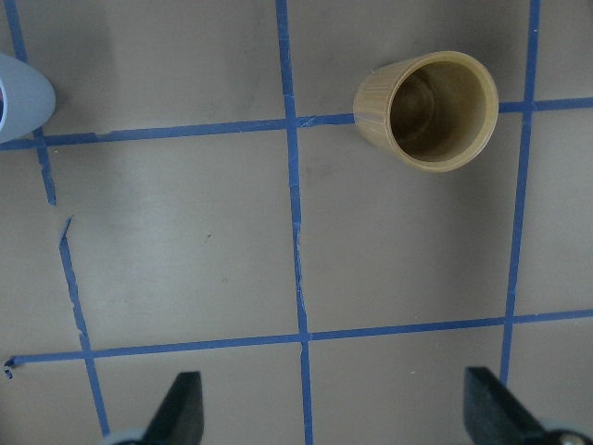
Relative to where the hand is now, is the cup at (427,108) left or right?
right
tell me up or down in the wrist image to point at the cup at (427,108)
up
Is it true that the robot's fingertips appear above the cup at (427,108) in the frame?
no
